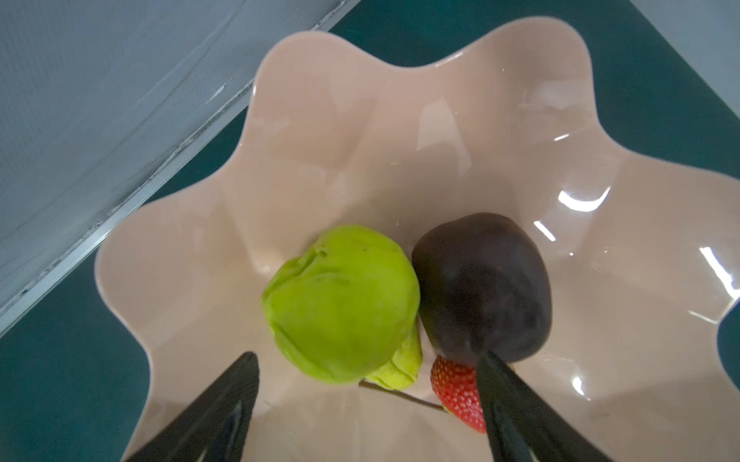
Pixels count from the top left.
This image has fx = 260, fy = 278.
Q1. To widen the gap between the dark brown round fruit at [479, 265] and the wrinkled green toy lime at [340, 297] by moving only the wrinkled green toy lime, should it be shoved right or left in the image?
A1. left

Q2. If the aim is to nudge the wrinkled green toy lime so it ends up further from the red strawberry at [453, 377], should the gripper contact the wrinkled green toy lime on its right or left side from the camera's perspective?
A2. right

